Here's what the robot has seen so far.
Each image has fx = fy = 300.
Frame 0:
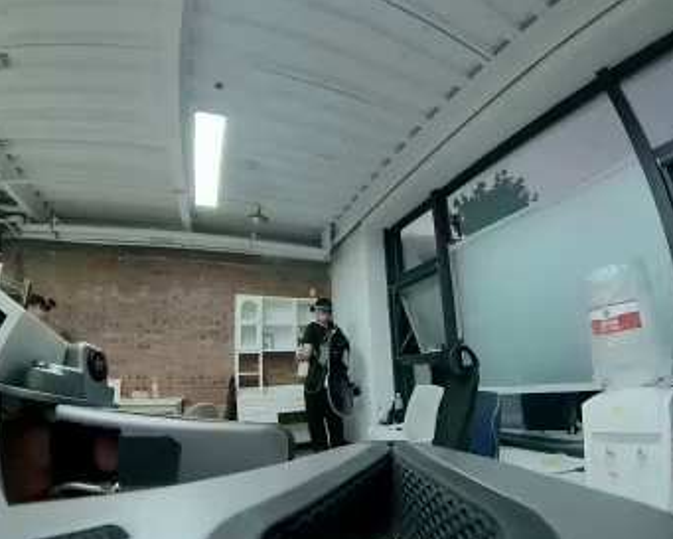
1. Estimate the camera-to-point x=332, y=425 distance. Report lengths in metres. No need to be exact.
2.9
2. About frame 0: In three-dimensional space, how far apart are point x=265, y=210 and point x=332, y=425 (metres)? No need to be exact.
2.6
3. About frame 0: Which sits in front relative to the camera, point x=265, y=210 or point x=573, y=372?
point x=573, y=372
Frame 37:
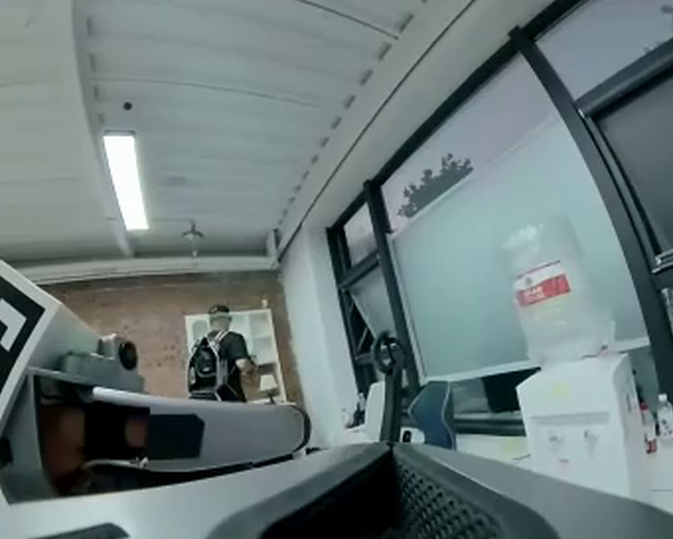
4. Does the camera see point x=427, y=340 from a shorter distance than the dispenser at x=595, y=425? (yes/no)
No.
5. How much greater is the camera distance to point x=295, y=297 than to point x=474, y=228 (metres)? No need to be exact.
1.9
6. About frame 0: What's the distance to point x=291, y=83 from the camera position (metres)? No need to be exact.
2.0
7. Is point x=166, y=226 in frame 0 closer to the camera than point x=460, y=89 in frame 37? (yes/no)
No.
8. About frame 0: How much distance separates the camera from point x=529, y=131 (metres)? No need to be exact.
1.8
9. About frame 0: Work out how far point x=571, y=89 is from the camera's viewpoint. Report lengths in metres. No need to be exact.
1.4
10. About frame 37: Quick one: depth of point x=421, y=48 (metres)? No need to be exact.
1.6
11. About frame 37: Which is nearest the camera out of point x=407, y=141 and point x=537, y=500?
point x=537, y=500
